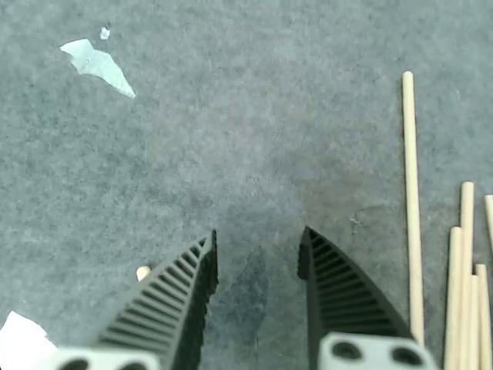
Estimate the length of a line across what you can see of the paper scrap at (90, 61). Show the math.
Physical size ≈ 3.9 cm
Opposite edges: (65, 44), (132, 89)
Apparent size = √((132 − 65)² + (89 − 44)²) = 81 px
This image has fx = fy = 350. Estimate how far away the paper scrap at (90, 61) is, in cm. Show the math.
Depth = focal length × physical size / apparent size = 350 × 3.9 / 81 = 16.9 cm
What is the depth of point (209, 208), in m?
0.16
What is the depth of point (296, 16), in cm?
20.0
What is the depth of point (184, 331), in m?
0.09
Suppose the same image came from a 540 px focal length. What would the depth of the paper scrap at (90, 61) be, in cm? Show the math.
Depth = focal length × physical size / apparent size = 540 × 3.9 / 81 = 26.0 cm
